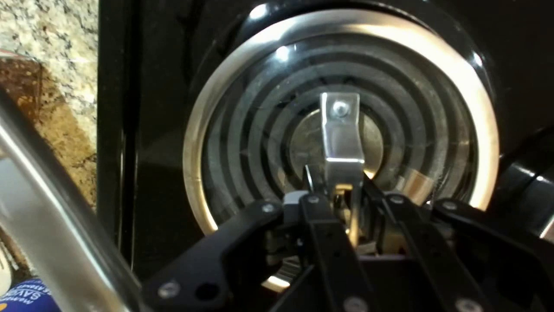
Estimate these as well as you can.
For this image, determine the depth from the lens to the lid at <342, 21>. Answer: Its depth is about 15.9 cm.
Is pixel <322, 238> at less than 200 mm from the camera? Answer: yep
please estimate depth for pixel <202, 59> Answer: 18.3 cm, roughly.
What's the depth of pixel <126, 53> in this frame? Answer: Its depth is about 17.9 cm.
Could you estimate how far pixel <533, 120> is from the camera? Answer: I'd estimate 19.6 cm.
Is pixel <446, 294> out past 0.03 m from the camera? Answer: yep
